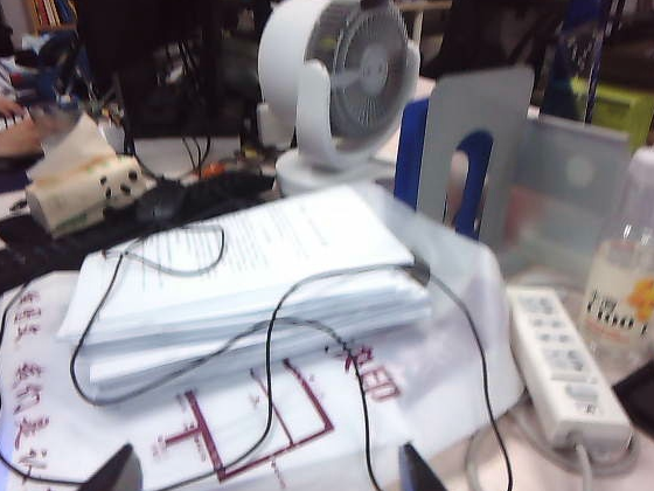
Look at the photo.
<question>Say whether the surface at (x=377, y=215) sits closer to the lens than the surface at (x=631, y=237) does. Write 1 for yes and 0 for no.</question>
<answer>0</answer>
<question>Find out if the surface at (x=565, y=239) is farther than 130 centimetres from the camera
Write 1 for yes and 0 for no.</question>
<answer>0</answer>
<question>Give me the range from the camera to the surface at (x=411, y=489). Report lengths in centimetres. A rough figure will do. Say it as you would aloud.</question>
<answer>nine centimetres</answer>
